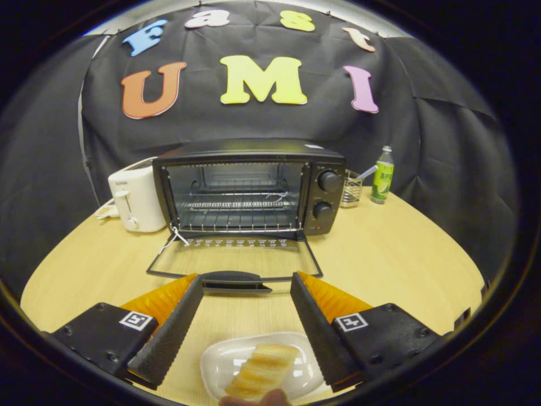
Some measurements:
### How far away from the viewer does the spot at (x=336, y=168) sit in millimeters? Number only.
290

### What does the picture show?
An open gripper faces a black toaster oven with its door down on a wooden table, with a plate of bread-like food in front, a white toaster and a green bottle nearby, and colourful letters on a black curtain behind.

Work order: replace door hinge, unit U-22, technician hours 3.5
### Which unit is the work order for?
The work order is for unit U-22.

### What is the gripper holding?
Nothing; its jaws are open.

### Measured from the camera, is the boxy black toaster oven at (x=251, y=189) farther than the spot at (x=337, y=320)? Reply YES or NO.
YES

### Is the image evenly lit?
The middle of the scene is well lit, but the edges fall off to black around the round fisheye view.

